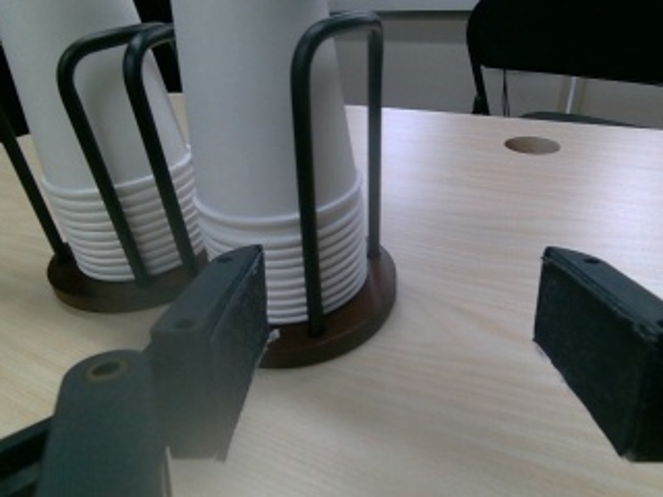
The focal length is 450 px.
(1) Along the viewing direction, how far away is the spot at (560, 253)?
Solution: Roughly 9.2 cm from the viewpoint.
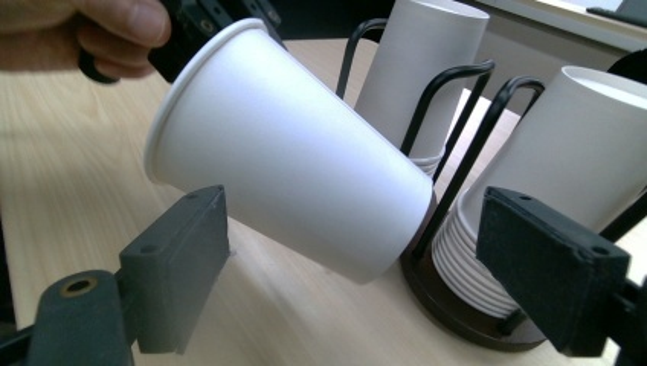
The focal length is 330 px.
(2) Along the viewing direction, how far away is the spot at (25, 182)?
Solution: Roughly 22.1 cm from the viewpoint.
